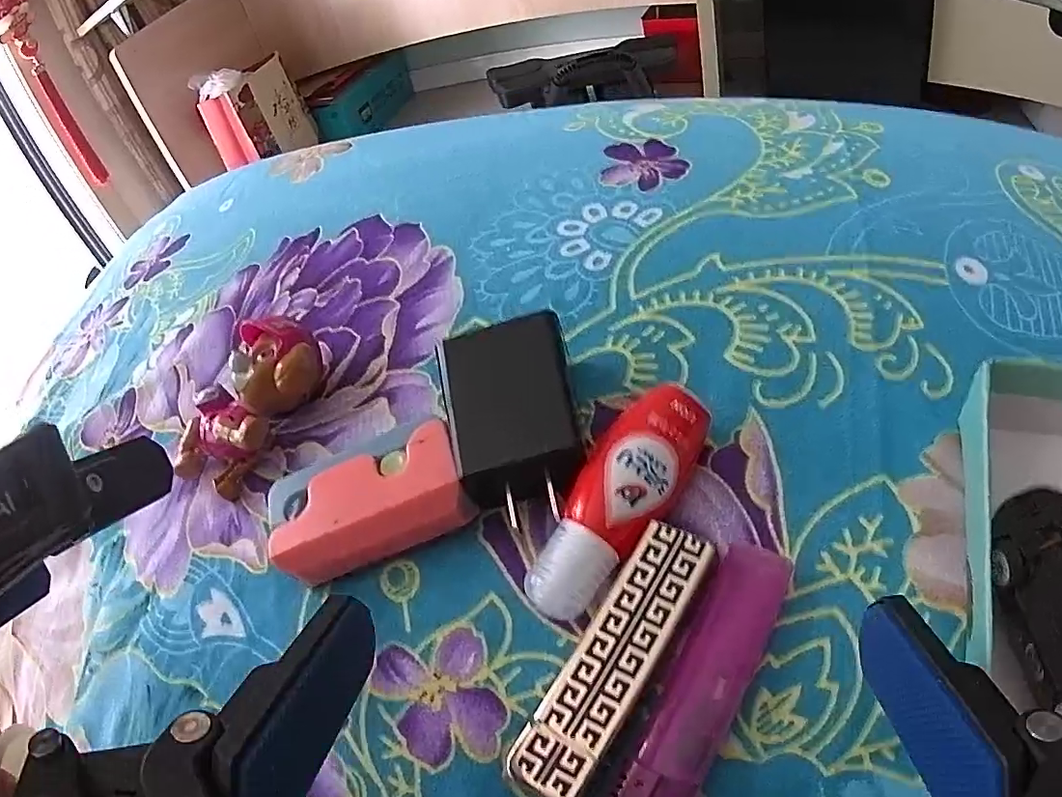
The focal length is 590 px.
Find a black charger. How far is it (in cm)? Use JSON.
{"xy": [510, 408], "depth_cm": 17.2}
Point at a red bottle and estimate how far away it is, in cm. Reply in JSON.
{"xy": [630, 485], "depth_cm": 16.2}
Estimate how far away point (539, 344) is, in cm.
18.0
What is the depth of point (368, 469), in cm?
17.4
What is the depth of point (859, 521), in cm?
16.1
